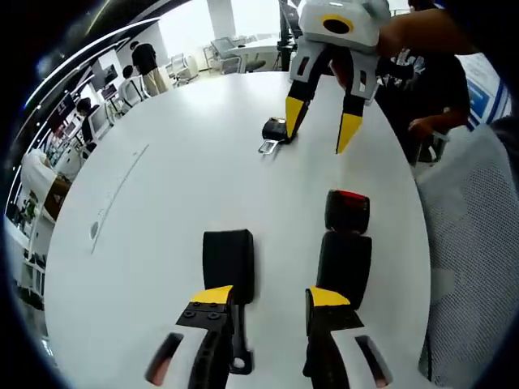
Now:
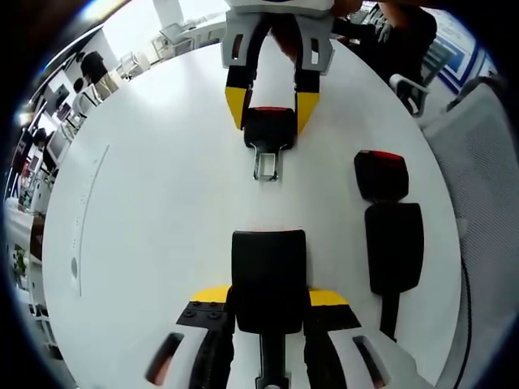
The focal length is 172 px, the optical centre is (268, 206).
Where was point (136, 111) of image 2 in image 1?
[179, 120]
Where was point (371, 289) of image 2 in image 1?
hidden
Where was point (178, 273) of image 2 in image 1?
[178, 247]
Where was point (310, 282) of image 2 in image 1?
[265, 277]
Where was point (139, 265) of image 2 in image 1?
[152, 235]
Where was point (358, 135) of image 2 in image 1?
[343, 177]
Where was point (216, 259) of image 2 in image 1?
hidden
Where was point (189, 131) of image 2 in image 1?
[215, 151]
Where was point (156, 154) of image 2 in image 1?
[187, 162]
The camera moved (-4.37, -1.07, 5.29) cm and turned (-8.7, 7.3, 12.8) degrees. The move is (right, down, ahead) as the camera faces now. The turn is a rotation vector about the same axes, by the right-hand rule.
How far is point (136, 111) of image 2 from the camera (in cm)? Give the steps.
In image 1: (179, 120)
Lens distortion: too large to triangulate
Depth ≈ 23.8 cm
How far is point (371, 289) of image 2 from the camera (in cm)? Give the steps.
In image 1: hidden, so can't triangulate
Depth ≈ 11.2 cm
